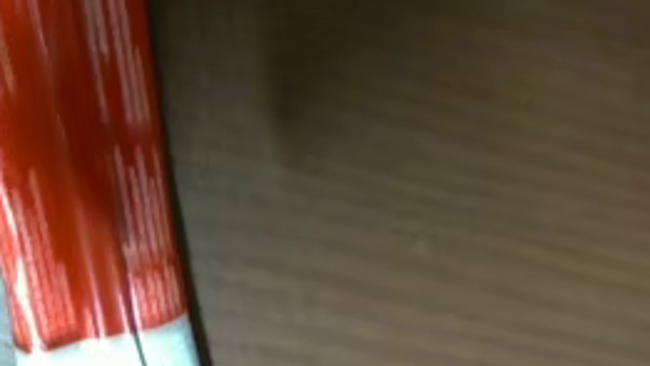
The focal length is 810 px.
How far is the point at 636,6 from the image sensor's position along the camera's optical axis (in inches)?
5.70

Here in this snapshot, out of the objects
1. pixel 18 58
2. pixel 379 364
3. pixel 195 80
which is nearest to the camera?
pixel 18 58

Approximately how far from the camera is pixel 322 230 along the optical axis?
14.1cm

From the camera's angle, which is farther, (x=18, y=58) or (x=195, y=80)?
(x=195, y=80)

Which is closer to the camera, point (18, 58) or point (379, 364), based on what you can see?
point (18, 58)

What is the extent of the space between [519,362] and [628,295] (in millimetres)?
24

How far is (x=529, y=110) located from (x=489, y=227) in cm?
2.1

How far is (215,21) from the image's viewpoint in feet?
0.41

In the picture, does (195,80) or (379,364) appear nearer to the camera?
(195,80)

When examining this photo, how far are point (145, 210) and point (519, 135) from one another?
0.07 metres

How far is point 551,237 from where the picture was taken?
155 millimetres

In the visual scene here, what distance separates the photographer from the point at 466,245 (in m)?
0.15

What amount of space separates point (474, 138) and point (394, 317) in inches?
1.37

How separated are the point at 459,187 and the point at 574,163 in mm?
21

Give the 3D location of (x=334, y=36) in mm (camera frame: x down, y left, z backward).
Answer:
(-23, -1, -130)

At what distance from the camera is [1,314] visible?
0.418ft

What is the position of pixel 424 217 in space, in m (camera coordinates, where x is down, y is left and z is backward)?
(0.006, -0.016, -0.146)

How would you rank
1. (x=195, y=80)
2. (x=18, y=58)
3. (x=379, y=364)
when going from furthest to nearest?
1. (x=379, y=364)
2. (x=195, y=80)
3. (x=18, y=58)

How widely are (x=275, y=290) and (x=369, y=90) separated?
37 millimetres

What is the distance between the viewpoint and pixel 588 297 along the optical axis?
0.16 m

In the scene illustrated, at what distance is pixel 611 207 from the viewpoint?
6.16 inches

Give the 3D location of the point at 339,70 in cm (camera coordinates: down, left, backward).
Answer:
(-1.8, -0.2, -13.3)

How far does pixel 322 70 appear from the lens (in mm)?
132
